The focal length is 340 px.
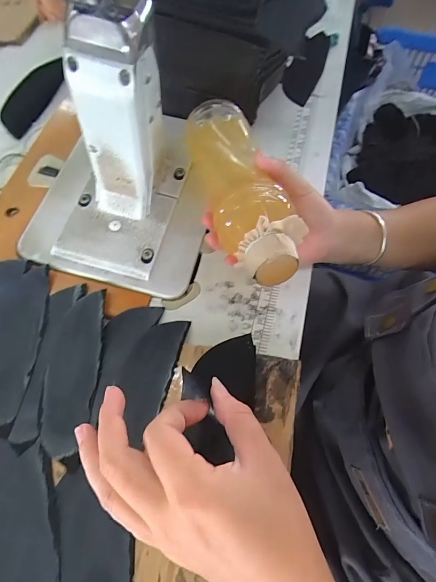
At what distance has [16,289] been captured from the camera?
323 mm

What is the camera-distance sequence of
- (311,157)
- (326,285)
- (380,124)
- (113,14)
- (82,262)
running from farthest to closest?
(380,124) → (326,285) → (311,157) → (82,262) → (113,14)

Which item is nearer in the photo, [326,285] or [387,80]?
[326,285]

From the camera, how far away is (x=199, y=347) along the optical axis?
30.8 cm

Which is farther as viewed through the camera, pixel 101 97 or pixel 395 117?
pixel 395 117

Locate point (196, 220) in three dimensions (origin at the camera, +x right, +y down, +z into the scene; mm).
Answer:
(-24, -77, 373)

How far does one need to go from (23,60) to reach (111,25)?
44.7cm

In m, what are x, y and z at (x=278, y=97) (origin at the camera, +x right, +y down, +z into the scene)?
(0.083, -0.266, 0.467)

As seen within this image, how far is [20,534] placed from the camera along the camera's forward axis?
0.829 ft

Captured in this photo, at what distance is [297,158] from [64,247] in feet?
0.948

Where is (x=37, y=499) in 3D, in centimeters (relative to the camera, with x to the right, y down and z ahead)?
(-13.9, 16.0, 26.1)

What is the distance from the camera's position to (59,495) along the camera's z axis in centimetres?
26.0

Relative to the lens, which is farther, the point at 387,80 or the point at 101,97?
the point at 387,80

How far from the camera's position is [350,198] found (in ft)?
1.980

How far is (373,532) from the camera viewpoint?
364 millimetres

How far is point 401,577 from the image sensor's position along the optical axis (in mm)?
344

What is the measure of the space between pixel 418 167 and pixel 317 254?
62.0 centimetres

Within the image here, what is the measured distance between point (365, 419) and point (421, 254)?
18.4cm

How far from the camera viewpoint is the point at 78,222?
346mm

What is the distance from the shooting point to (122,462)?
17.4 centimetres

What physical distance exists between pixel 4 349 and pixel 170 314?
0.153 meters

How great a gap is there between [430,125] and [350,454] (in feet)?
2.903

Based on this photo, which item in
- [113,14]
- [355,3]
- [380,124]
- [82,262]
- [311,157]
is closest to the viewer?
[113,14]
